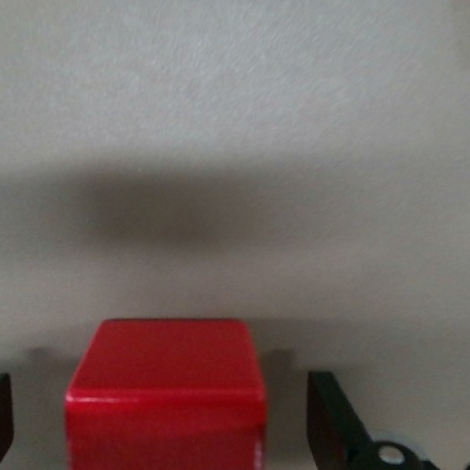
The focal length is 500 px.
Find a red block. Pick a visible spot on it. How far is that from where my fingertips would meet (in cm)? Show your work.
Where the fingertips would meet: at (160, 384), depth ≈ 16.4 cm
Red block: at (166, 405), depth ≈ 11.3 cm
Forward = object depth - fingertip depth = 11.3 - 16.4 = -5.1 cm
Right of the fingertips ≈ 0.5 cm
Down from the fingertips ≈ -1.4 cm
Total distance = sqrt(forward^2 + right^2 + down^2) = sqrt((-5.1)^2 + 0.5^2 + (-1.4)^2) = 5.3 cm
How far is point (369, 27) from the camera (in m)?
0.146
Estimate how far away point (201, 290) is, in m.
0.153
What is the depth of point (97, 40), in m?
0.146
